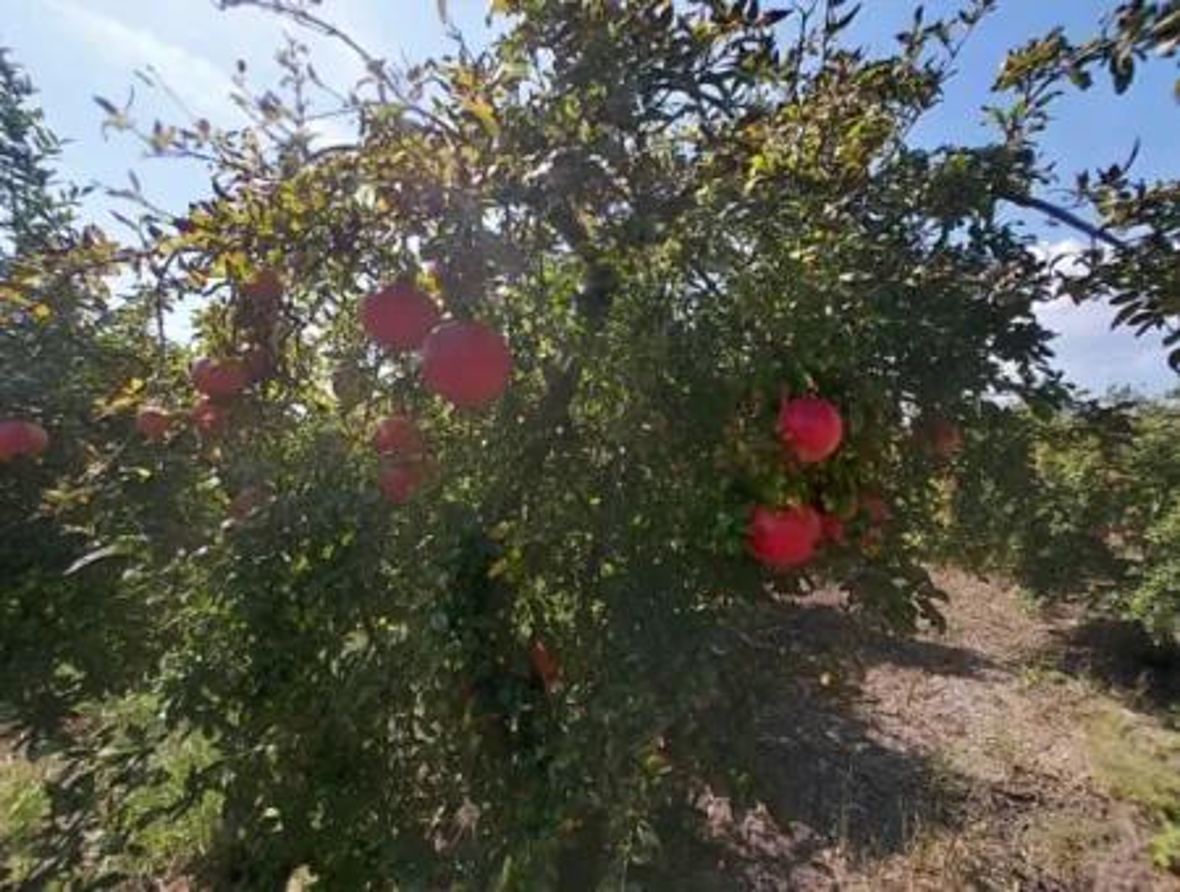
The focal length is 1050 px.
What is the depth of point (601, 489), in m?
1.124
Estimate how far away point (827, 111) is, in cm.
122.4
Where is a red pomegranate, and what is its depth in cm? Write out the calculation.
Location: (468, 363)
Edge pixels: (423, 344), (507, 384)
Size in the image = √((507 − 423)² + (384 − 344)²) = 93 px
Actual size ≈ 9.5 cm
Depth = focal length × actual size / size in the image = 1050 × 9.5 / 93 = 107.3 cm
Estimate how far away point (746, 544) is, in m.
0.989
